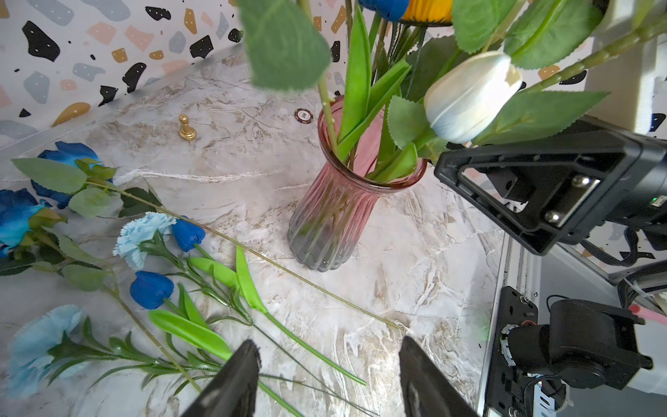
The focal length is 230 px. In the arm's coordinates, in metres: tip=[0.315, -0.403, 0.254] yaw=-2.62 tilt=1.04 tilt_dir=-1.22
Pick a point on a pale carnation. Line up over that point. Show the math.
Pale carnation: pixel (142, 233)
Going straight down, the gripper lands at: (278, 362)
Offset right in the image ≈ -0.170 m
Offset up in the image ≈ 0.118 m
Image right, in the arm's axes = (cos(yaw), sin(yaw)) = (cos(-2.62), sin(-2.62)) = (-0.867, -0.498)
Image up, in the arm's axes = (-sin(yaw), cos(yaw)) = (0.498, -0.867)
Move = offset right · image right + offset up · image up = -0.170 · (-0.867, -0.498) + 0.118 · (0.498, -0.867) = (0.206, -0.018) m
Goal = tip + move = (0.315, -0.403) + (0.206, -0.018) = (0.521, -0.421) m
Length of the move = √(0.206² + (-0.018)²) = 0.207 m
Already lined up (within 0.02 m)? 0.207 ≥ 0.02, so no
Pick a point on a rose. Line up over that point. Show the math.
Rose: pixel (68, 155)
Going straight down, the gripper lands at: (278, 362)
Offset right in the image ≈ -0.275 m
Offset up in the image ≈ 0.200 m
Image right, in the arm's axes = (cos(yaw), sin(yaw)) = (cos(-2.62), sin(-2.62)) = (-0.867, -0.498)
Image up, in the arm's axes = (-sin(yaw), cos(yaw)) = (0.498, -0.867)
Move = offset right · image right + offset up · image up = -0.275 · (-0.867, -0.498) + 0.200 · (0.498, -0.867) = (0.338, -0.036) m
Goal = tip + move = (0.315, -0.403) + (0.338, -0.036) = (0.653, -0.439) m
Length of the move = √(0.338² + (-0.036)²) = 0.340 m
Already lined up (within 0.02 m)? 0.340 ≥ 0.02, so no
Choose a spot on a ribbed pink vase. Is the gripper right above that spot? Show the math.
Ribbed pink vase: pixel (335, 216)
Going straight down, the gripper lands at: (278, 362)
Offset right in the image ≈ 0.038 m
Offset up in the image ≈ 0.127 m
Image right, in the arm's axes = (cos(yaw), sin(yaw)) = (cos(-2.62), sin(-2.62)) = (-0.867, -0.498)
Image up, in the arm's axes = (-sin(yaw), cos(yaw)) = (0.498, -0.867)
Move = offset right · image right + offset up · image up = 0.038 · (-0.867, -0.498) + 0.127 · (0.498, -0.867) = (0.030, -0.129) m
Goal = tip + move = (0.315, -0.403) + (0.030, -0.129) = (0.345, -0.532) m
Length of the move = √(0.030² + (-0.129)²) = 0.132 m
Lined up (within 0.02 m)? 0.132 ≥ 0.02, so no
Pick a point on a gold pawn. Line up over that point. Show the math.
Gold pawn: pixel (187, 127)
Going straight down, the gripper lands at: (278, 362)
Offset right in the image ≈ -0.185 m
Offset up in the image ≈ 0.317 m
Image right, in the arm's axes = (cos(yaw), sin(yaw)) = (cos(-2.62), sin(-2.62)) = (-0.867, -0.498)
Image up, in the arm's axes = (-sin(yaw), cos(yaw)) = (0.498, -0.867)
Move = offset right · image right + offset up · image up = -0.185 · (-0.867, -0.498) + 0.317 · (0.498, -0.867) = (0.318, -0.183) m
Goal = tip + move = (0.315, -0.403) + (0.318, -0.183) = (0.633, -0.586) m
Length of the move = √(0.318² + (-0.183)²) = 0.367 m
Already lined up (within 0.02 m)? 0.367 ≥ 0.02, so no
